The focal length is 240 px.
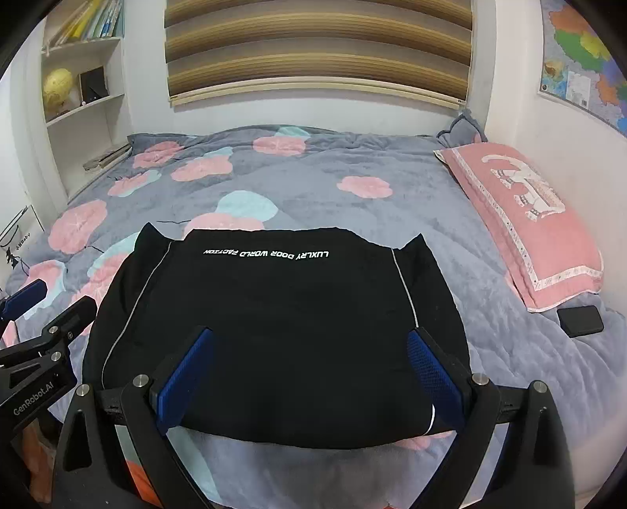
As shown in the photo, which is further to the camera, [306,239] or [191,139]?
[191,139]

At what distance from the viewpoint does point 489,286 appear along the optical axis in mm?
396

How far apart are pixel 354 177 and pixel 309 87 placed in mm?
507

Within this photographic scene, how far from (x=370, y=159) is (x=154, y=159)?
96.9 centimetres

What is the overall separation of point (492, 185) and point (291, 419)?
776 mm

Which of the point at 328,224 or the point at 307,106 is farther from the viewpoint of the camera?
the point at 307,106

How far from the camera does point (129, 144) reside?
94.6 centimetres

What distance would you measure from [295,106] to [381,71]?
41.6cm

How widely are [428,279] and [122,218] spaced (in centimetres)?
78.1

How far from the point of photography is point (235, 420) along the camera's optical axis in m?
0.197

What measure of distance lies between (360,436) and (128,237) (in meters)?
0.632

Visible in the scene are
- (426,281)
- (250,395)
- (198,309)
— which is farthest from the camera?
(426,281)

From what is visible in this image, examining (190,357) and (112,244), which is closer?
(190,357)

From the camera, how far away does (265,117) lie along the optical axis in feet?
3.182

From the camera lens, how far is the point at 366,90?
83.9 cm

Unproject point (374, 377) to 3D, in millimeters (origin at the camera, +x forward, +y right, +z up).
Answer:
(231, 66, -131)

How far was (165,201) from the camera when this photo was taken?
613 mm

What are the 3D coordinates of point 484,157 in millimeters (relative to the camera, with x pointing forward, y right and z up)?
(645, 598, 343)

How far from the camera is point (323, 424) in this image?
20.0 centimetres

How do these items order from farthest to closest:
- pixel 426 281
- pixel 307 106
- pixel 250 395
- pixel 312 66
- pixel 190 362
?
pixel 307 106
pixel 312 66
pixel 426 281
pixel 250 395
pixel 190 362

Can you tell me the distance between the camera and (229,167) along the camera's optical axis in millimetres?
762

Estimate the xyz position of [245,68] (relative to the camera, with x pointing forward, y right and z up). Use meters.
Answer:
(0.774, -0.286, 0.794)

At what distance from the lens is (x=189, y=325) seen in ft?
0.801
